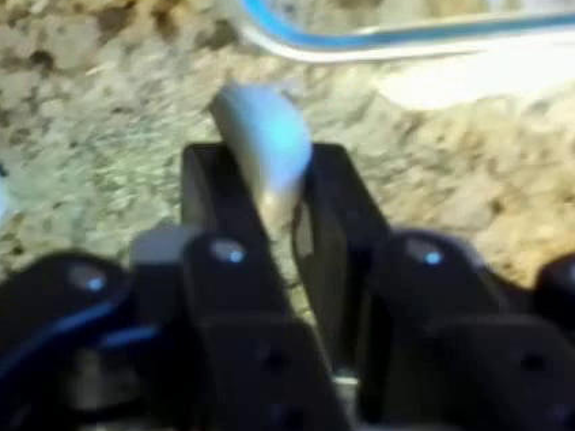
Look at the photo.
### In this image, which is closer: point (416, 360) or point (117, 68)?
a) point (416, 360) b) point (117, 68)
a)

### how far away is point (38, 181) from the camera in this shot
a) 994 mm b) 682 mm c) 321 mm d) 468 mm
c)

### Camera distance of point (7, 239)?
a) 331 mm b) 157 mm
a)

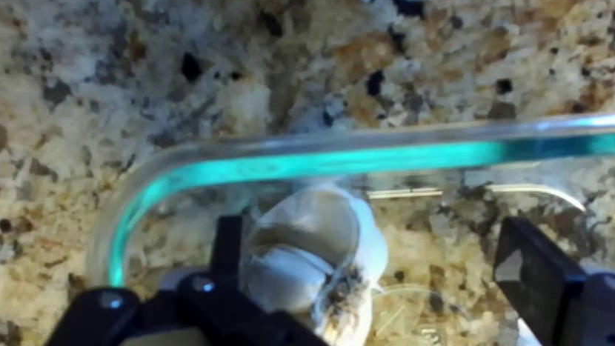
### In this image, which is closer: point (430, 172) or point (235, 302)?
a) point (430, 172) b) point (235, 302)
b)

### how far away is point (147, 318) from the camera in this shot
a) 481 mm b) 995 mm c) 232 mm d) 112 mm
d)

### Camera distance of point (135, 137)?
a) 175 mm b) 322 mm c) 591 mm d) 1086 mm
a)

